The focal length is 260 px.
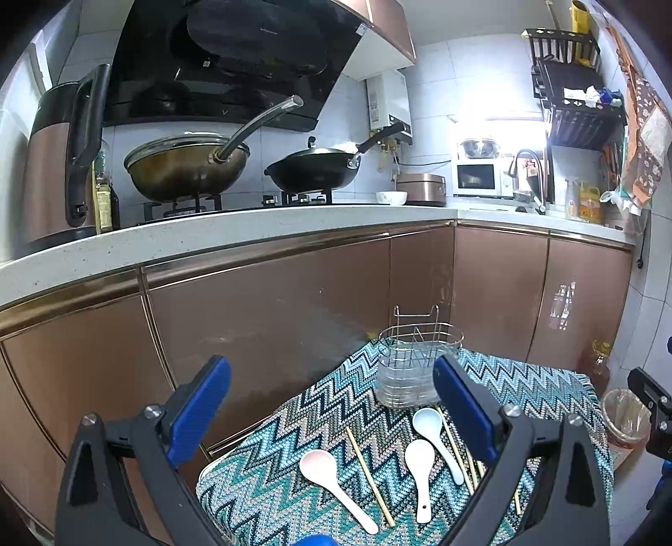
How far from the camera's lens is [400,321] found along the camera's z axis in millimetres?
777

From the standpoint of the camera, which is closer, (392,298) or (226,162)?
(226,162)

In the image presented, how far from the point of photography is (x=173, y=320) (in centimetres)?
29.7

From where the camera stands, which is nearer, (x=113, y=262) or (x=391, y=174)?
(x=113, y=262)

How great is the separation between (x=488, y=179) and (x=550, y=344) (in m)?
1.034

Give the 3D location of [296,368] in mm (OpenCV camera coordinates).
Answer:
(-70, 165, 478)

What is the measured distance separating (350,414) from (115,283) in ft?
1.349

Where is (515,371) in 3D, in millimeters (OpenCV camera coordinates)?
(412, 199, 448)

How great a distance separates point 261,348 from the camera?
41.2 centimetres

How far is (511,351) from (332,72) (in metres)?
1.480

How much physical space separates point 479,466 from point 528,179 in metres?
1.534

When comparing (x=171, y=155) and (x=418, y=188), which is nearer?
(x=171, y=155)

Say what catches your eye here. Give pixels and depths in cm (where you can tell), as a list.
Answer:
- single chopstick (368, 475): 27.5 cm
- pinkish spoon (332, 479): 27.0 cm
- zigzag cloth (273, 492): 25.2 cm
- light blue spoon (437, 437): 32.3 cm
- bin (626, 420)
- white counter (210, 231): 31.3 cm

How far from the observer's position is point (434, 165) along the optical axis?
154.5 cm

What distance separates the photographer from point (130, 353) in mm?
251

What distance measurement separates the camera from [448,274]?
106.6cm

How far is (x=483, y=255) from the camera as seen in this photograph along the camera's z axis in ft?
3.308

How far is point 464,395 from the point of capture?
0.083 m
